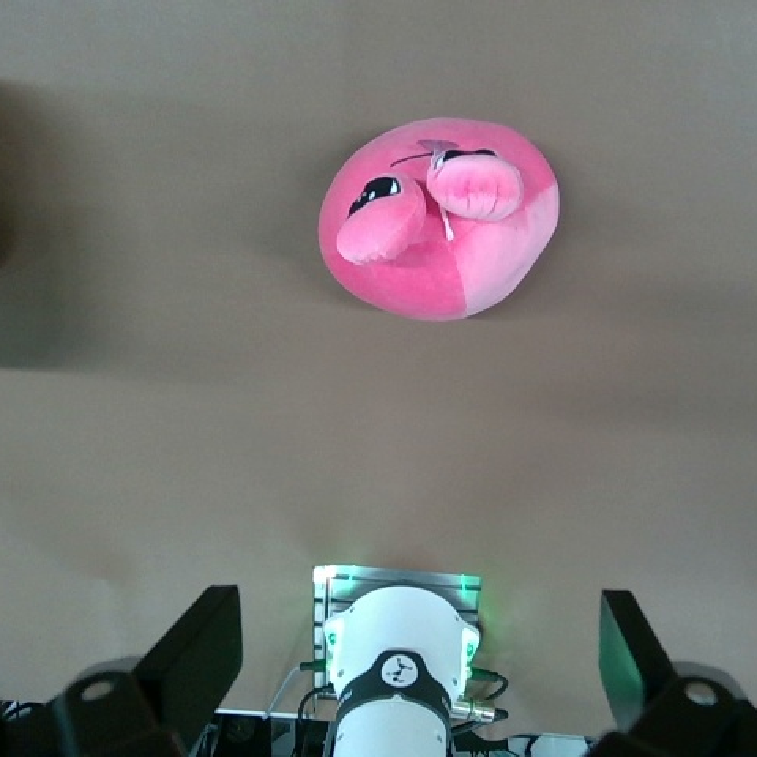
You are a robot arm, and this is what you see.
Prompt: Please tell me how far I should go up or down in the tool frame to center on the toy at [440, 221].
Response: up: 133 mm

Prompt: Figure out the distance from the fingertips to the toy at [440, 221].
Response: 270 mm

